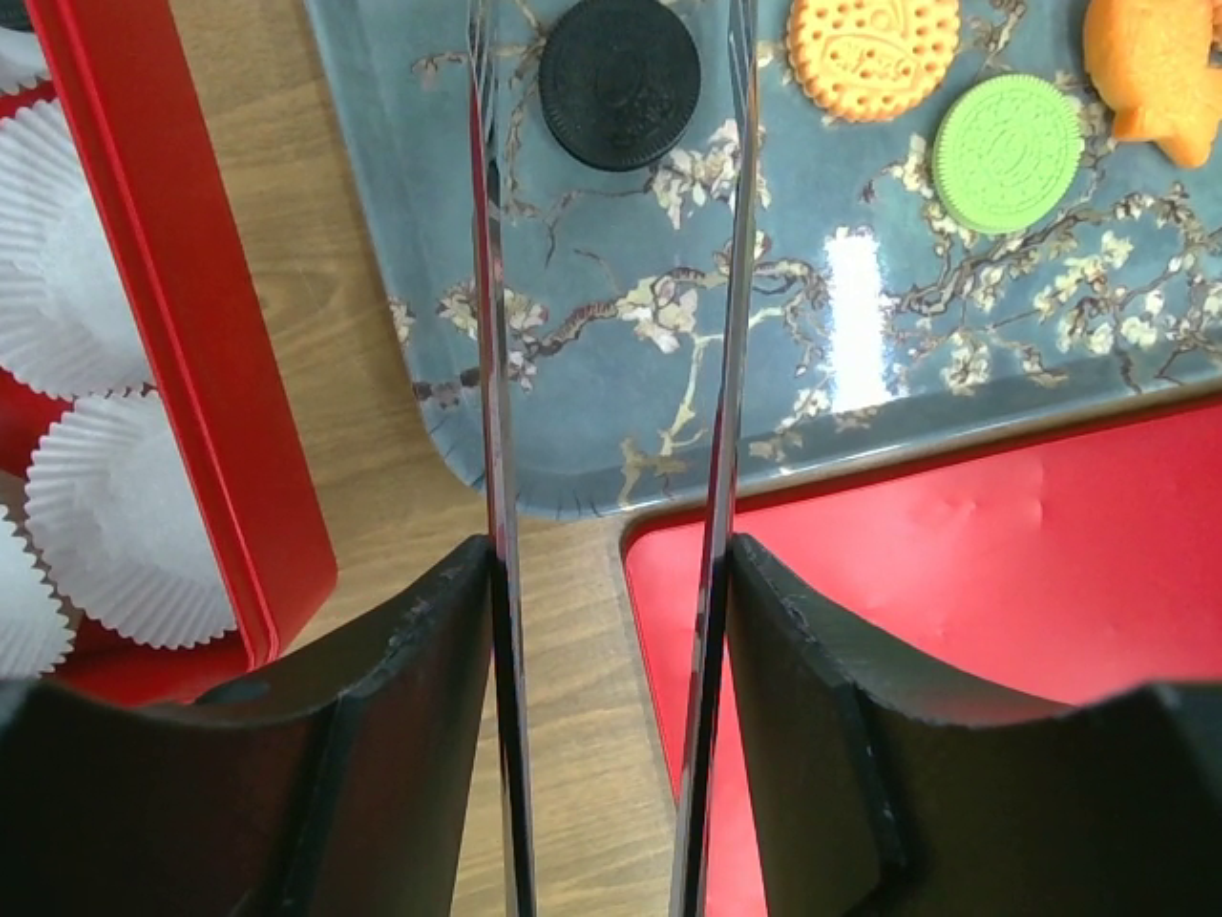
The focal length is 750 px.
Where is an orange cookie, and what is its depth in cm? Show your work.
Location: (867, 58)
Edge pixels: (791, 60), (951, 60)
Size in the image = 951 - 791 = 160 px
Real size ≈ 4.6 cm
Depth = focal length * real size / size in the image = 750 * 4.6 / 160 = 21.6 cm
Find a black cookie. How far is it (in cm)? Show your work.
Location: (621, 62)
Edge pixels: (539, 85), (699, 85)
Size in the image = 699 - 539 = 160 px
Real size ≈ 4.6 cm
Depth = focal length * real size / size in the image = 750 * 4.6 / 160 = 21.6 cm
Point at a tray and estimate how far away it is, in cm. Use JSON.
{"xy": [909, 335], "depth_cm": 24.2}
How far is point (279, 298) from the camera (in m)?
0.23
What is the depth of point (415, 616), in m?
0.10
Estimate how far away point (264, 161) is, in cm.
22.6
